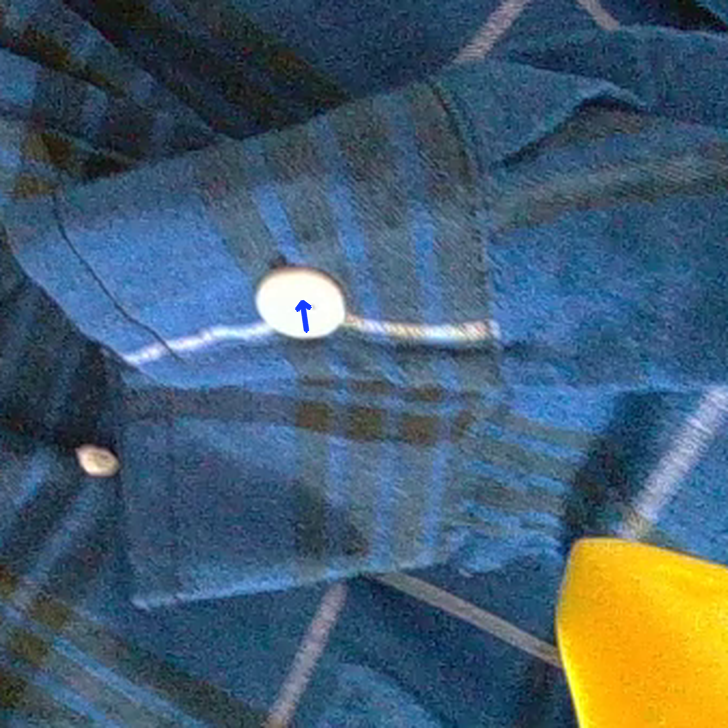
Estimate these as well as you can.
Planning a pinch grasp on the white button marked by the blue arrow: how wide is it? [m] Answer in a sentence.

The white button marked by the blue arrow is approximately 0.012 meters in width.

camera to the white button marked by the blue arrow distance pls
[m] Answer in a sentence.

From the lens, the white button marked by the blue arrow is about 0.116 meters away.

